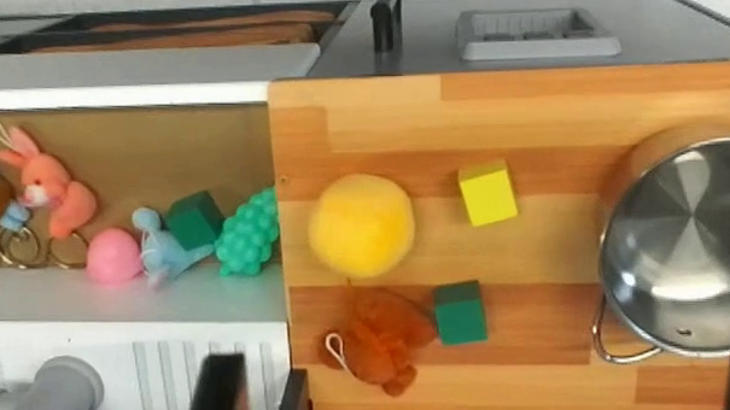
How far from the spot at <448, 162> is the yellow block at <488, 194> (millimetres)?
The real-world distance between the yellow block at <488, 194> and the spot at <448, 162> is approximately 40 mm.
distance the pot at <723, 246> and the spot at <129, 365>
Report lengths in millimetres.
The straight-line distance between the pot at <723, 246> and the spot at <129, 365> is 412 mm.
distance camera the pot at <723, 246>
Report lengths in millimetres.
Looking through the camera, the pot at <723, 246> is about 546 mm away.
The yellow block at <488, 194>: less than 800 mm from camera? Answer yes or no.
yes
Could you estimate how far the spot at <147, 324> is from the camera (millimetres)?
Relative to the camera, the spot at <147, 324> sits at a depth of 626 mm.
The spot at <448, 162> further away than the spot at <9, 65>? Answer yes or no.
no
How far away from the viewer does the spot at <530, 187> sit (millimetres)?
From the viewpoint of this photo, the spot at <530, 187> is 555 mm away.
